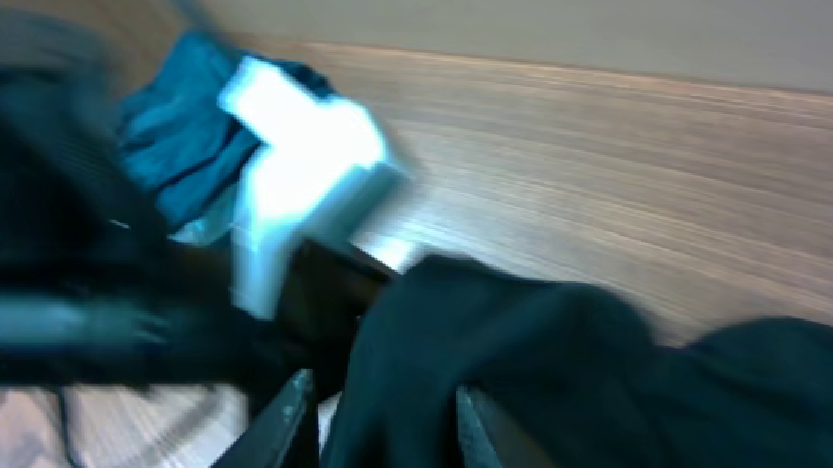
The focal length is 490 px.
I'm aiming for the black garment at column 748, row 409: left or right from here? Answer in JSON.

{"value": "right"}

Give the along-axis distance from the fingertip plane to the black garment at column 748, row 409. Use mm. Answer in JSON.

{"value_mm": 144}

